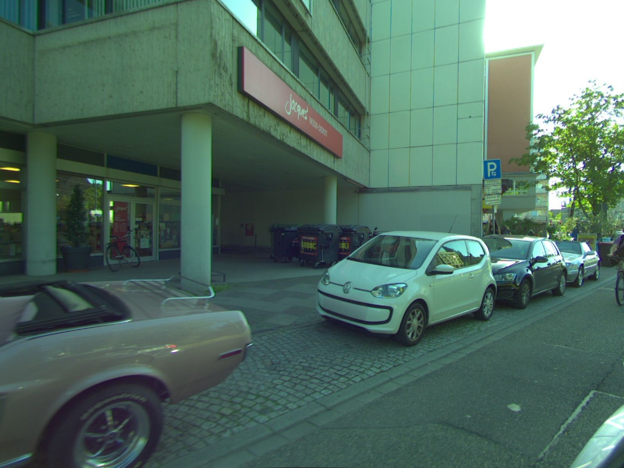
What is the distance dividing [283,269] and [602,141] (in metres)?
34.8

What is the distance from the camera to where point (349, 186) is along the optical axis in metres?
21.6

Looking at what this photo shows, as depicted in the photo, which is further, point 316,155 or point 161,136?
point 316,155

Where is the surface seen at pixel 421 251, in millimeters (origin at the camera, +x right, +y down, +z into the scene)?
(1904, 294, 6770)

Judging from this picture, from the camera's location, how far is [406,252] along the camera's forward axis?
7.06 m

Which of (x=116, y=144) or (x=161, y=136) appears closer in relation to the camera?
(x=161, y=136)

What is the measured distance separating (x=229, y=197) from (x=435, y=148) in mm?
12968

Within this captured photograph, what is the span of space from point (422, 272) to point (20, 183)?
1015cm

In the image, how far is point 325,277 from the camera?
5959 millimetres

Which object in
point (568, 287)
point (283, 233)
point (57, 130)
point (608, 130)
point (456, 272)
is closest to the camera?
point (456, 272)

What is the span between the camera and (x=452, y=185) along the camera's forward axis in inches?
764

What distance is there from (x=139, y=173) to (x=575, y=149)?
3983cm

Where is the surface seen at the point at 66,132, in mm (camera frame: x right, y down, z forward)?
(-6164, -2464, 9628)

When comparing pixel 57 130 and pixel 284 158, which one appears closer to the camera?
pixel 57 130

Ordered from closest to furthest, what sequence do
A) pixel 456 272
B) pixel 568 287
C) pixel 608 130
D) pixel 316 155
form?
pixel 456 272, pixel 568 287, pixel 316 155, pixel 608 130

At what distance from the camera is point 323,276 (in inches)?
235

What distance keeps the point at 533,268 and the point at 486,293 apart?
80.7 inches

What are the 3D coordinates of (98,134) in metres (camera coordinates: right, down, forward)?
(-5.45, -2.45, 9.81)

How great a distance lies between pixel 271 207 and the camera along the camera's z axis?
23.8m

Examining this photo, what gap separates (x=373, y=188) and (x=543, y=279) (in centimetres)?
1321

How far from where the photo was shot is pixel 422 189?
1987 centimetres

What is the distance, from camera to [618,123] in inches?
1391

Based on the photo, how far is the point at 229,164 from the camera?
14425 millimetres
